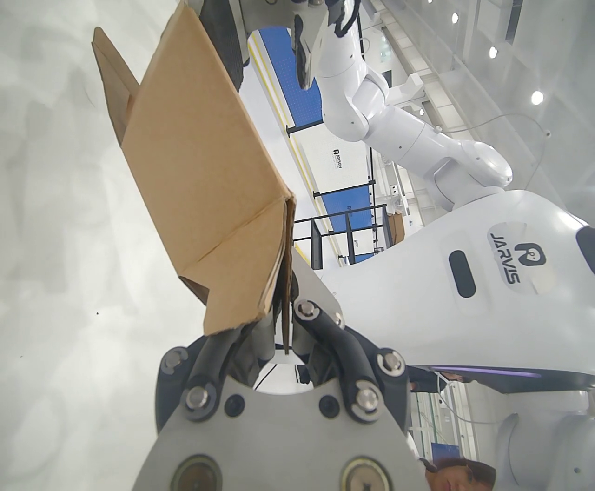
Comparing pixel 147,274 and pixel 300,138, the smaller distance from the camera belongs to pixel 147,274.
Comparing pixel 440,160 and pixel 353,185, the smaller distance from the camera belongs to pixel 440,160.
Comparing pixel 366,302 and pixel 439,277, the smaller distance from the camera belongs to pixel 439,277.
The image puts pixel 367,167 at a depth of 3562mm.
